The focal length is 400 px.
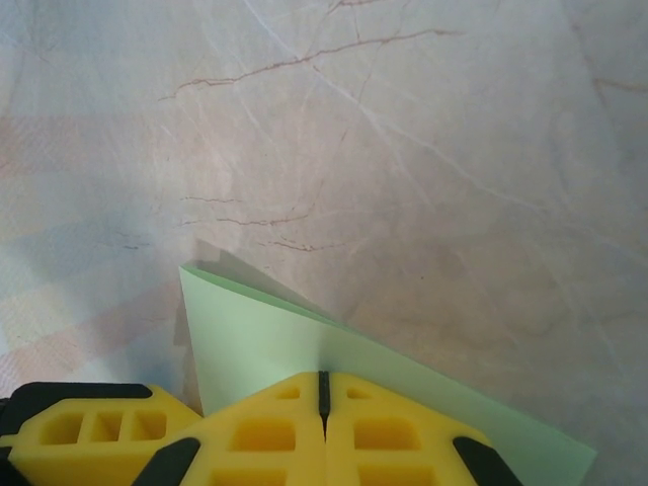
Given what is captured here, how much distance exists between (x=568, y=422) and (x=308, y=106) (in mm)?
69

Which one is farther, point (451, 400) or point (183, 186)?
point (183, 186)

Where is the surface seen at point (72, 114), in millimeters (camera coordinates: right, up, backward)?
(-80, 42, -128)

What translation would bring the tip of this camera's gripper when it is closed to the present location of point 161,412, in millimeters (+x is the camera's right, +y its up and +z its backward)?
(-52, -19, -34)

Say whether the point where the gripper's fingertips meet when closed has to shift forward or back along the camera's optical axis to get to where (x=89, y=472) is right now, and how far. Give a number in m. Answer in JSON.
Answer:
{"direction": "forward", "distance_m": 0.019}

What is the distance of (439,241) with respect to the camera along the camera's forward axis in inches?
2.62

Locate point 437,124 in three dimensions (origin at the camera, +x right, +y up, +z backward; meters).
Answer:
(0.018, 0.018, -0.061)

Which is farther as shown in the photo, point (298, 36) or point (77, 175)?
point (77, 175)

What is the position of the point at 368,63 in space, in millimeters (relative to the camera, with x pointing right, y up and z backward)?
(8, 30, -65)

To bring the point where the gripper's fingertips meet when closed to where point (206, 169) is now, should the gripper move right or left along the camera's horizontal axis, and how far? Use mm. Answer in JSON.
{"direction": "left", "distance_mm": 29}

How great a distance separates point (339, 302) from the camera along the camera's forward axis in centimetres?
8.4

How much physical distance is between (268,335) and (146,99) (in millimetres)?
69

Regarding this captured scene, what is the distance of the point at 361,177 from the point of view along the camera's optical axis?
0.235ft

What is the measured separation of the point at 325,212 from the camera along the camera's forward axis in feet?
0.259

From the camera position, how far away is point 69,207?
151 millimetres

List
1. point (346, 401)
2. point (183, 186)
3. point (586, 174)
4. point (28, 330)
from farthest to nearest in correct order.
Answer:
point (28, 330) > point (183, 186) > point (346, 401) > point (586, 174)

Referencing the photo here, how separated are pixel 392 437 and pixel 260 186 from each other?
0.057m

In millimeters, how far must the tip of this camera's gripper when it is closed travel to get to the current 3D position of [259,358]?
22

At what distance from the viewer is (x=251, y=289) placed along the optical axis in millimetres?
100

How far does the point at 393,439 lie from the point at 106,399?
0.098 metres

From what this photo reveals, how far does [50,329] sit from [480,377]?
0.227 meters

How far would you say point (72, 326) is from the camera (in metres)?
0.191

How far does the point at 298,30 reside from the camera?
70 mm

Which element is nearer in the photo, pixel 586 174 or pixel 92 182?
pixel 586 174

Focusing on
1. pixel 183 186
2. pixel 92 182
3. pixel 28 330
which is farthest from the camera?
pixel 28 330

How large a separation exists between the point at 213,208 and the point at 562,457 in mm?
87

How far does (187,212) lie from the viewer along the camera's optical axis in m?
0.106
